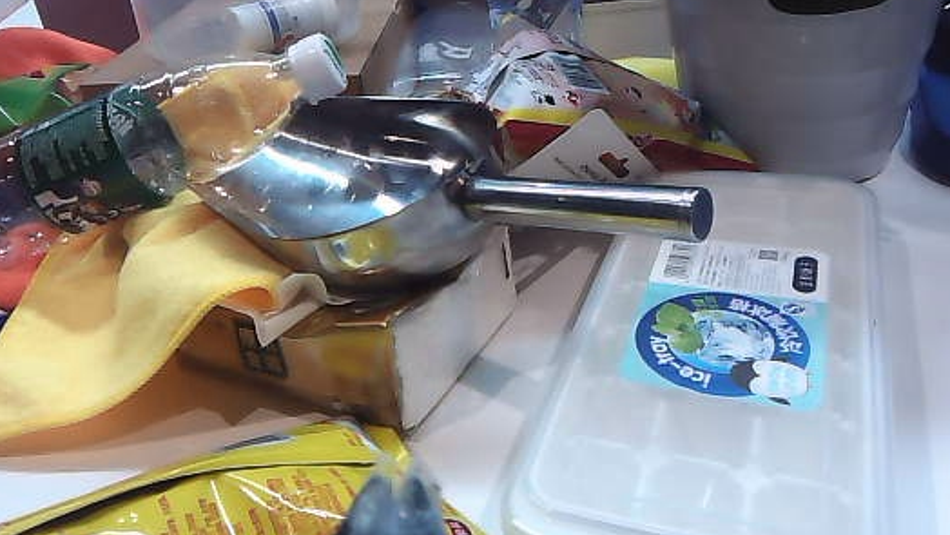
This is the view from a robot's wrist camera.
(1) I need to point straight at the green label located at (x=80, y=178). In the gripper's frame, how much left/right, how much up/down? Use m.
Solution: left by 0.188 / down by 0.136
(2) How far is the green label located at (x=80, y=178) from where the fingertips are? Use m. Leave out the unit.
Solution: 0.365
